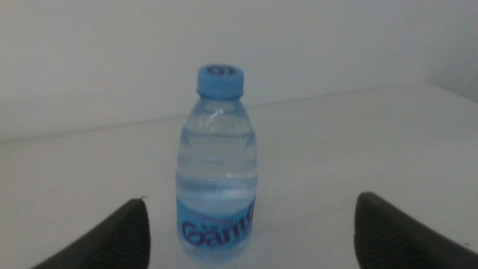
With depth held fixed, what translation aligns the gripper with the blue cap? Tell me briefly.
0.6 inches to the left and 1.2 inches up, roughly.
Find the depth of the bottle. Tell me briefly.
About 8.8 inches from the camera.
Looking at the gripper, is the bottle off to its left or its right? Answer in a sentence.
I'm going with left.
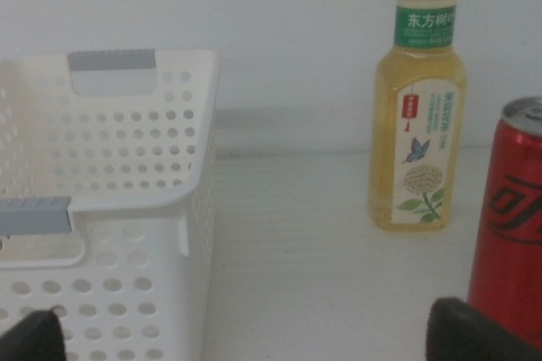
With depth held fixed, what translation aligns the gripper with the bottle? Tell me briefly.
5.2 inches to the right and 0.1 inches up, roughly.
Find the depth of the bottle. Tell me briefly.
About 16.7 inches from the camera.
